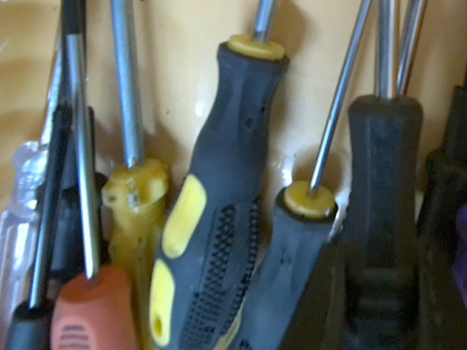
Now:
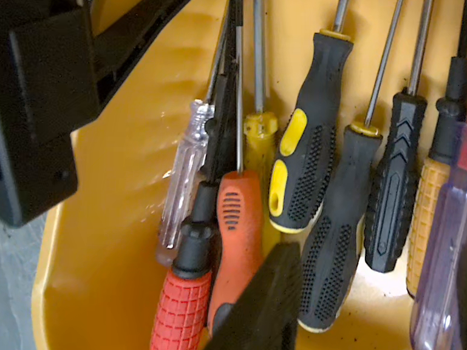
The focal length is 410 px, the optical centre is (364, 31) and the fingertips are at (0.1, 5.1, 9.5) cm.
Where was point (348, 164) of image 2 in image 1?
[279, 262]
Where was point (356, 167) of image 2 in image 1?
[293, 267]
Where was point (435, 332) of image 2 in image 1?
out of view
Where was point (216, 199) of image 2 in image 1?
[48, 336]
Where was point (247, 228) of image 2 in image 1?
out of view
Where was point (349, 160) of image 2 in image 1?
[282, 255]
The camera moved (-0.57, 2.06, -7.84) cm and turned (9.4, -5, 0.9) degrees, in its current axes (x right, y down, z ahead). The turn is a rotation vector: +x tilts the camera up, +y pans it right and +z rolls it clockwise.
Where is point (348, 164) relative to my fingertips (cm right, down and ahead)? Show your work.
In image 1: (279, 262)
Lens distortion: small
With the camera's turn undone = (279, 262) rotated by (-9.4, 5, -0.9) degrees = (313, 357)
Disparity in y = 357 - 164 = 193 px
Pixels from centre = 357 - 31 = 326 px
Depth = (focal length * move down - pixels from centre * move ahead) / disparity = (410 * 2.06 - 326 * (-7.84)) / 193 = (844.6 - (-2555.84)) / 193 = 3400.44 / 193 = 17.6 cm
Right of the camera ≈ -0.7 cm
Down from the camera ≈ 5.3 cm
Offset = (right, down, depth) - fingertips = (-0.7, 5.3, 17.6) - (0.1, 5.1, 9.5) = (-0.8, 0.2, 8.1) cm
Between the fingers? no
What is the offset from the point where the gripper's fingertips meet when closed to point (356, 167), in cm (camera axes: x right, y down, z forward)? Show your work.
In image 1: (293, 267)
Lens distortion: small
With the camera's turn undone = (293, 267) rotated by (-9.4, 5, -0.9) degrees = (328, 364)
Disparity in y = 364 - 167 = 197 px
Pixels from centre = 364 - 31 = 333 px
Depth = (focal length * move down - pixels from centre * move ahead) / disparity = (410 * 2.06 - 333 * (-7.84)) / 197 = (844.6 - (-2610.72)) / 197 = 3455.32 / 197 = 17.5 cm
Right of the camera ≈ -0.3 cm
Down from the camera ≈ 5.4 cm
Offset = (right, down, depth) - fingertips = (-0.3, 5.4, 17.5) - (0.1, 5.1, 9.5) = (-0.4, 0.3, 8.0) cm
Between the fingers? no
